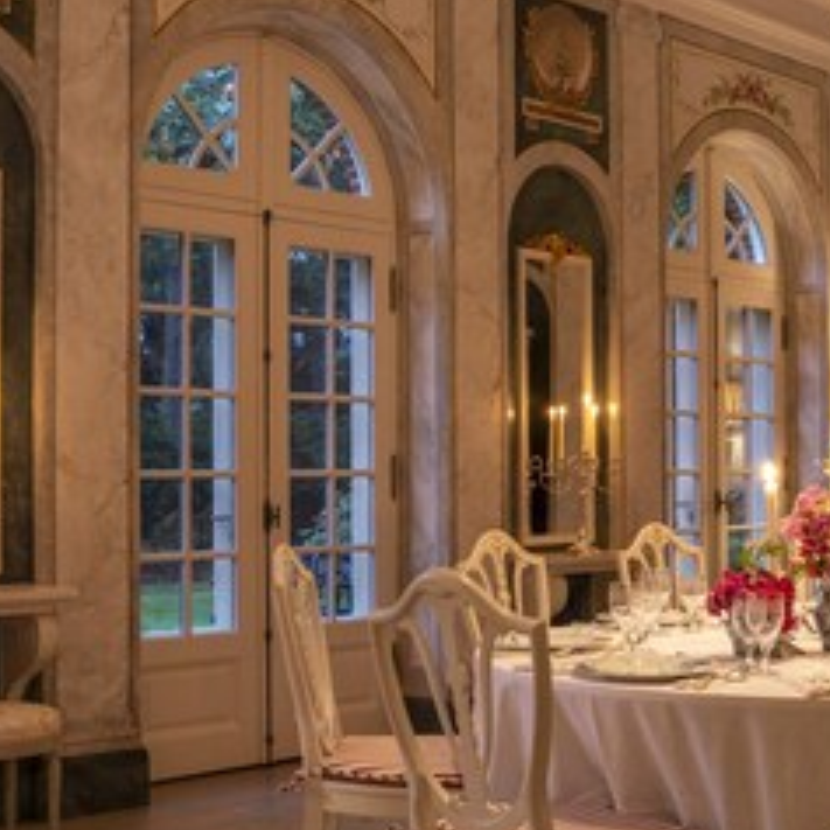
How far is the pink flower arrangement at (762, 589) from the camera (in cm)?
352.7
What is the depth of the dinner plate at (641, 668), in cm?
339.5
